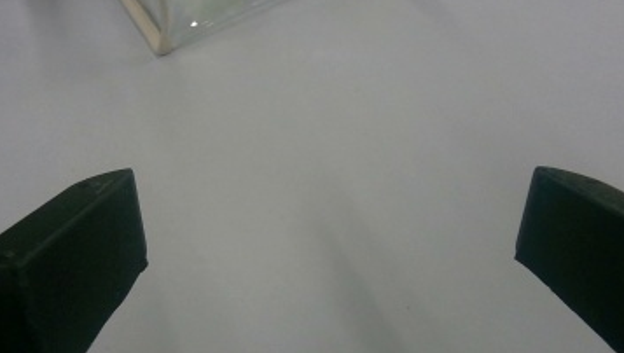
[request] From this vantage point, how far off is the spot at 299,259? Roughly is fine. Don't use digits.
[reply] Nineteen centimetres.
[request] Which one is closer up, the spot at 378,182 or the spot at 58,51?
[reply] The spot at 378,182.
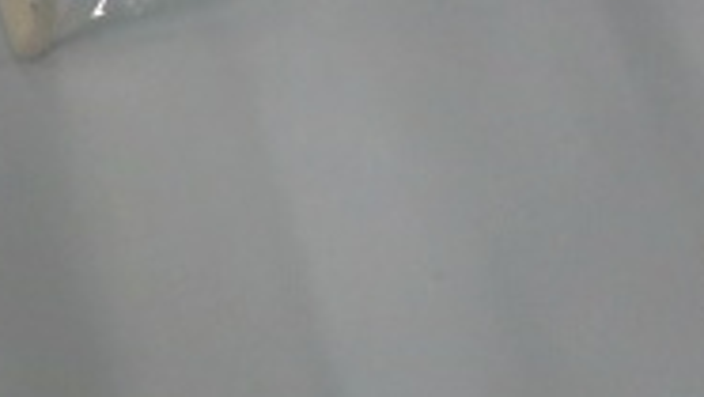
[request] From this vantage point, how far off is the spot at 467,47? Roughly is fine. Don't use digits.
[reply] Twenty-seven centimetres.
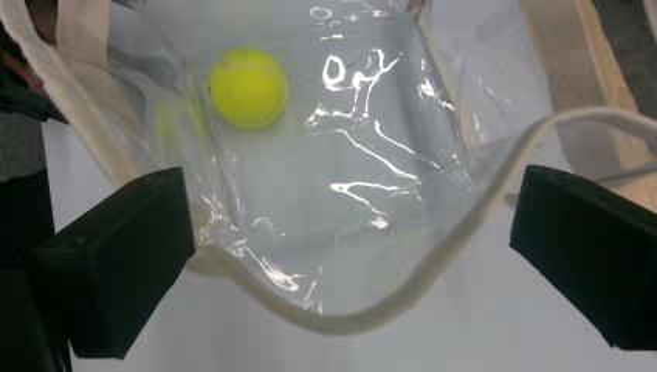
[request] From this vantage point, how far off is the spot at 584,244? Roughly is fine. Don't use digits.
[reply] Seven centimetres.
